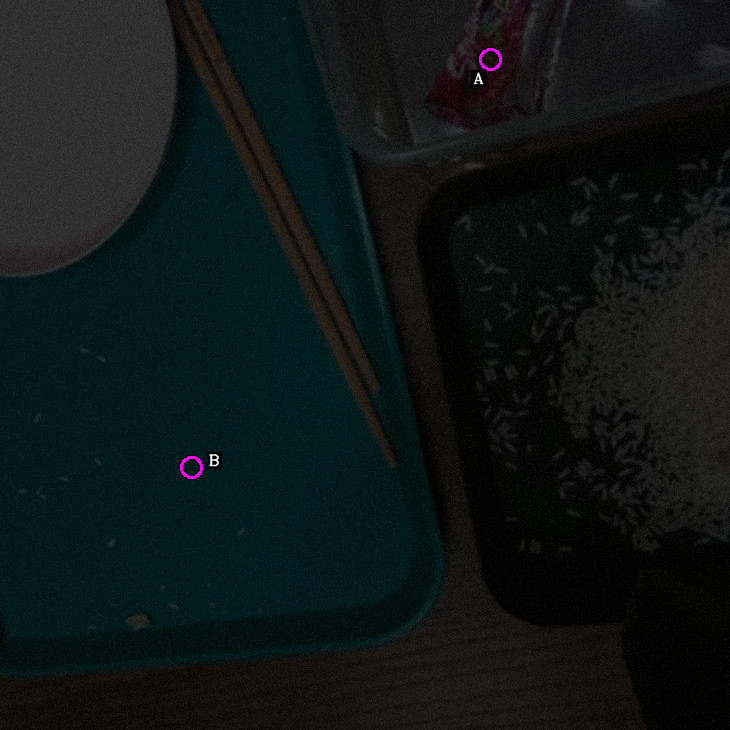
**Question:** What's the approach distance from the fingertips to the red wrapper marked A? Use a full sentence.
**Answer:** The remaining forward travel before the fingers are even with the red wrapper marked A is 8.5 in.

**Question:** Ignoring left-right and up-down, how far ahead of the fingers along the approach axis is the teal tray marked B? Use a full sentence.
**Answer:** The teal tray marked B lies ahead of the gripper tips, along the gripper axis, by 8.5 in.

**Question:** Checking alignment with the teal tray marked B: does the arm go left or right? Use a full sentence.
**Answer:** In this image, the teal tray marked B sits on the gripper's left.

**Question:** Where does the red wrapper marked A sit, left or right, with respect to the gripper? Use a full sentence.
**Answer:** Aligning the TCP with the red wrapper marked A requires a shift to the right.

